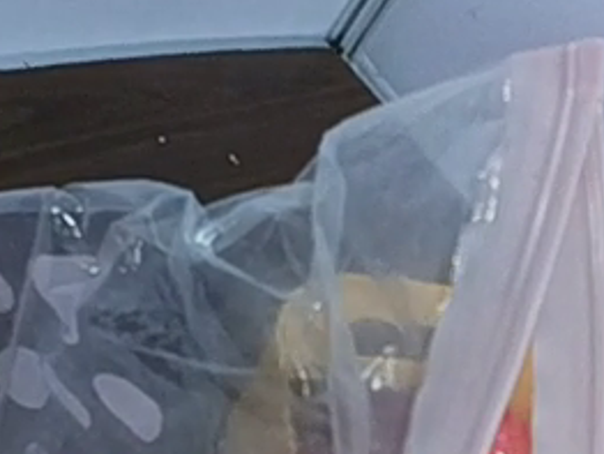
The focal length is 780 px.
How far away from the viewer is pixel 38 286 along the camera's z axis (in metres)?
0.402

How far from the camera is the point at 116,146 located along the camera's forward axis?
0.558 meters

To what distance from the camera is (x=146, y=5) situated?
641 mm

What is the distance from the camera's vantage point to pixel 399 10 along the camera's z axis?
0.806m

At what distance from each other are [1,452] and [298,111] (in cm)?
43.2

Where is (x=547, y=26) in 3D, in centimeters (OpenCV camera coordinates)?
(22.5, -19.5, 69.3)

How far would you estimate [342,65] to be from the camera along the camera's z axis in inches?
31.01

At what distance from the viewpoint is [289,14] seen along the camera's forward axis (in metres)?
0.771

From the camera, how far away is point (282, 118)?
2.217ft

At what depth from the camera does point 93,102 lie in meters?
0.579

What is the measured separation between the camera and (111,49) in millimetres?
638

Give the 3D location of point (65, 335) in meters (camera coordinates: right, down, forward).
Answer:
(-0.122, 0.053, 0.386)

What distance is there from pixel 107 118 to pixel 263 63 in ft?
0.649

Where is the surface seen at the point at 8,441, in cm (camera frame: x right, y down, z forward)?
(-14.3, 9.7, 34.5)
